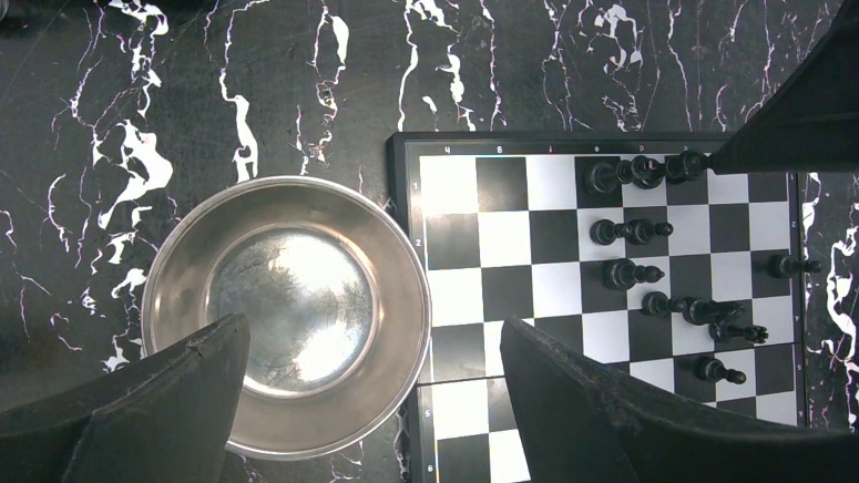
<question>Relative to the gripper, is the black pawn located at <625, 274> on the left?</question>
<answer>nope</answer>
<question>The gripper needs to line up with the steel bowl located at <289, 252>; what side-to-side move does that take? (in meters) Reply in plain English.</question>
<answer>In the left-right direction, the steel bowl located at <289, 252> is displaced from the claw by 0.048 m left.</answer>
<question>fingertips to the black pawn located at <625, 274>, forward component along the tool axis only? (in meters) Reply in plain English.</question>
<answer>Moving straight along its axis, the tool tip reaches the level of the black pawn located at <625, 274> after 0.100 m.</answer>
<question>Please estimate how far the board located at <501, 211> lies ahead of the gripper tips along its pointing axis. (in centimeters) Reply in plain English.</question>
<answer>For the fingertips to be even with the board located at <501, 211>, the arm must advance 12.3 cm.</answer>
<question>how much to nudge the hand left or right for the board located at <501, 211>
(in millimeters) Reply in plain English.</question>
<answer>The left-right offset of the board located at <501, 211> with respect to the end effector is 72 mm right.</answer>
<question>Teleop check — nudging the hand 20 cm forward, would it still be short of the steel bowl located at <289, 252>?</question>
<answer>nope</answer>
